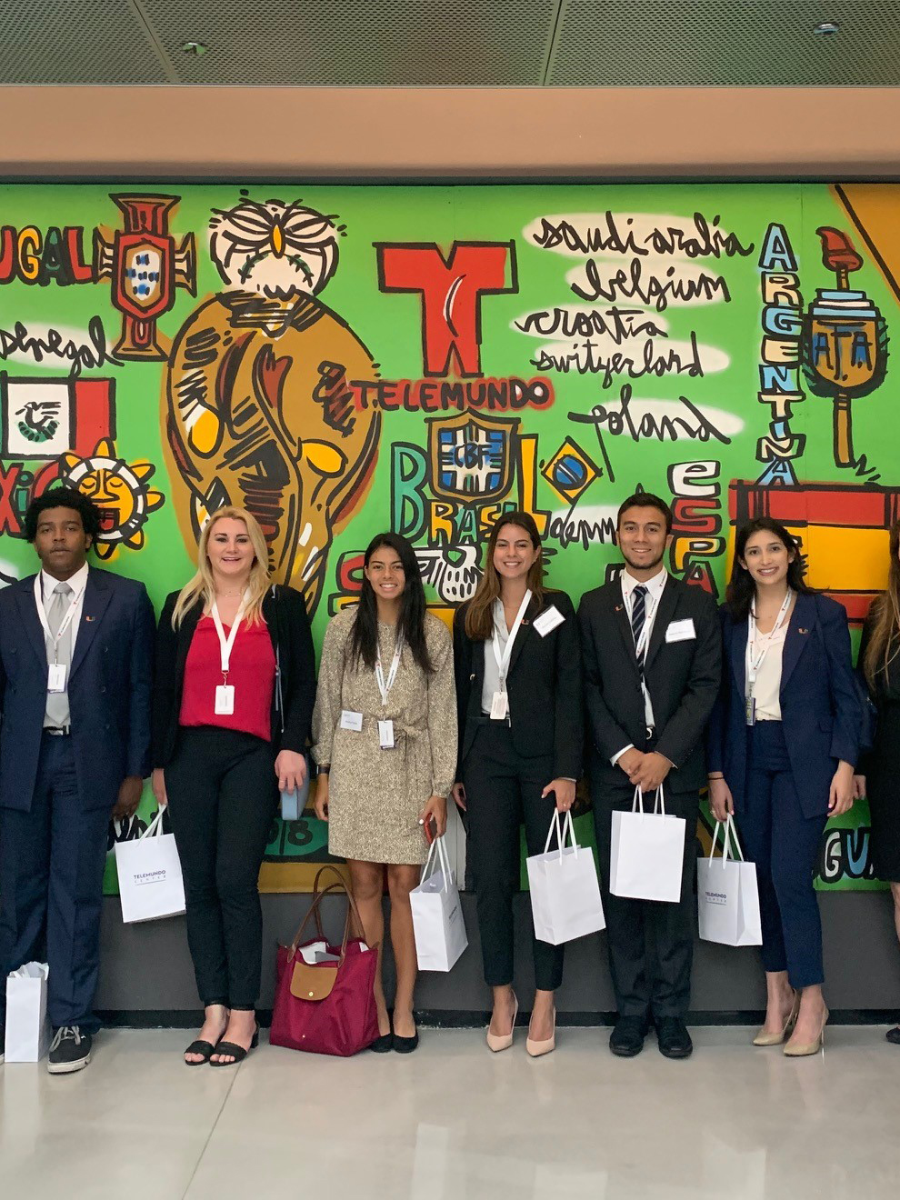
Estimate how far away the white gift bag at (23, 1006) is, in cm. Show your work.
Edges: (28, 962), (26, 1062)
Physical size ≈ 34.7 cm
Apparent size = √((28 - 26)² + (1062 - 962)²) = 100 px
Focal length ≈ 1190 px
Distance from the camera = focal length · physical size / apparent size = 1190 · 34.7 / 100 = 412.9 cm
